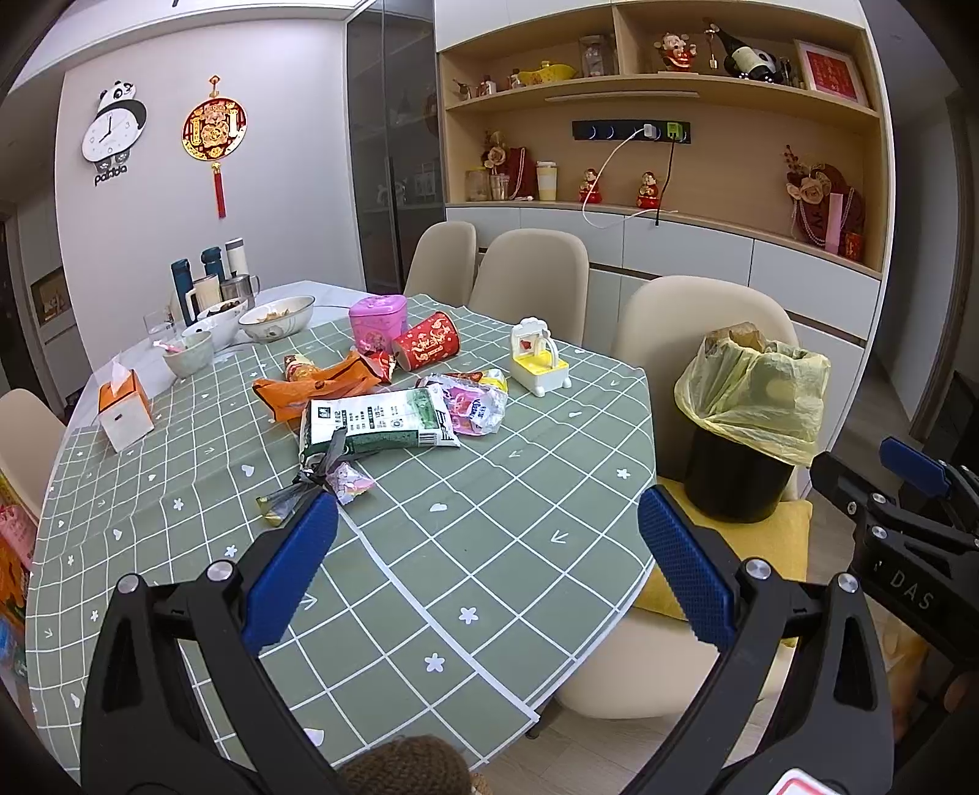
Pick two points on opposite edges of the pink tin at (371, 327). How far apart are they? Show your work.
True size: about 8.7 cm
Edge pixels: (350, 327), (407, 327)
Size in pixels = 407 - 350 = 57 px
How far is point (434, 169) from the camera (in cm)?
148.6
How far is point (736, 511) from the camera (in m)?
0.47
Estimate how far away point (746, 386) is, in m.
0.41
